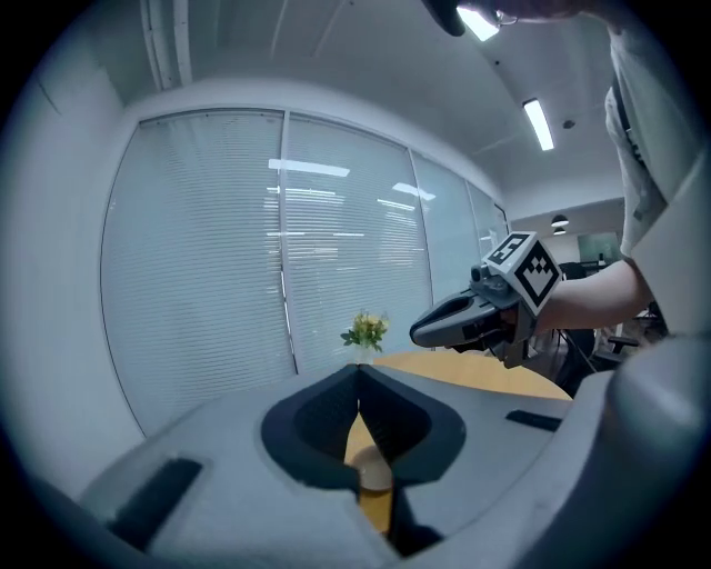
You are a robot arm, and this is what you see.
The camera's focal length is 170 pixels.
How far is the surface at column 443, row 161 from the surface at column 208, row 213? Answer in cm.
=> About 221.1 centimeters.
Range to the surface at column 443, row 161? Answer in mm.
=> About 1528 millimeters.
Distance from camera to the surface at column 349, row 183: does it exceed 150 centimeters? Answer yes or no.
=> No.
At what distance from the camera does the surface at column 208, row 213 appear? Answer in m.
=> About 0.633 meters.
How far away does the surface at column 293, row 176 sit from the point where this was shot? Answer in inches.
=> About 33.1 inches.
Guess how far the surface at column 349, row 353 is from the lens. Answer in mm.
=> About 968 millimeters.
